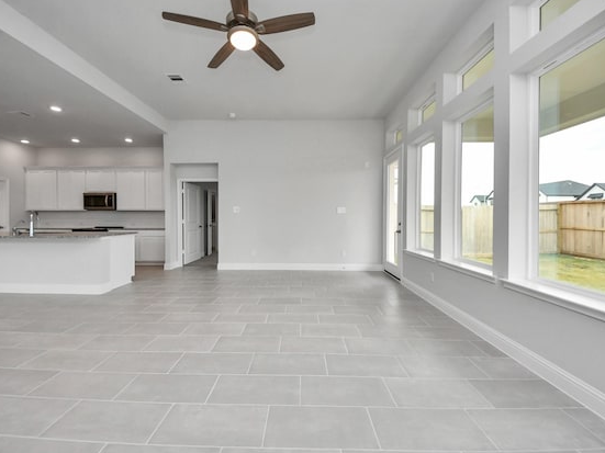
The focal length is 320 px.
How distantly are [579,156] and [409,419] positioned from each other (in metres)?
2.09

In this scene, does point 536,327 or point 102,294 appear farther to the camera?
point 102,294

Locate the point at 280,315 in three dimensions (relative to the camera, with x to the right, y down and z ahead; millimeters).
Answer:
(-244, 988, 3530)

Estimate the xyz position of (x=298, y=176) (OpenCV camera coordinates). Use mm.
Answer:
(-91, -1054, 6586)

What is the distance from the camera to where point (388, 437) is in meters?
1.59

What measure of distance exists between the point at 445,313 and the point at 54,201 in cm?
865

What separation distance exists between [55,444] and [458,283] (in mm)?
3469

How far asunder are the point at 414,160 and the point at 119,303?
4733 millimetres

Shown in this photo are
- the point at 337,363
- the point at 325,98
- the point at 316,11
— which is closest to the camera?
the point at 337,363

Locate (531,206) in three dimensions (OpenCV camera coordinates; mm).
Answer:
(1884, -163, 2602)

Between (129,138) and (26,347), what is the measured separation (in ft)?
17.9

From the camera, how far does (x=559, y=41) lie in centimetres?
211

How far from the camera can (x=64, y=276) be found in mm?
4566

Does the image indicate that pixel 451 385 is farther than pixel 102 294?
No

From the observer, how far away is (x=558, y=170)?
236 cm

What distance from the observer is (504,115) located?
105 inches

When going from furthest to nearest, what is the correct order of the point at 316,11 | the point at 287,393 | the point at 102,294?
the point at 102,294 → the point at 316,11 → the point at 287,393

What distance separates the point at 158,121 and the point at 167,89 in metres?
1.32

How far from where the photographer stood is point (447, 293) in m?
3.67

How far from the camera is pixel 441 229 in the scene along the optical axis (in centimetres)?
387

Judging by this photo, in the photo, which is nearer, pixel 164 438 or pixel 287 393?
pixel 164 438

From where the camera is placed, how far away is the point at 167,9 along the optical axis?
3.10 meters

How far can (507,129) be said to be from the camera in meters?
2.62
